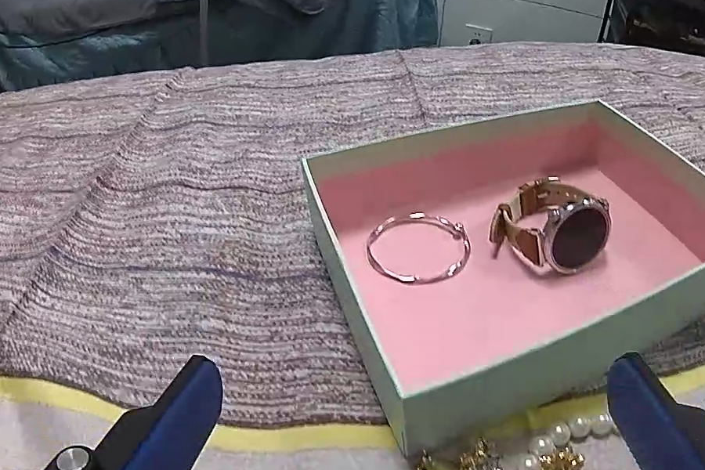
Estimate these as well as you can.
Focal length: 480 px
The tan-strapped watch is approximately 2.4 inches in width.
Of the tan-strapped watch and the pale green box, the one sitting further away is the tan-strapped watch.
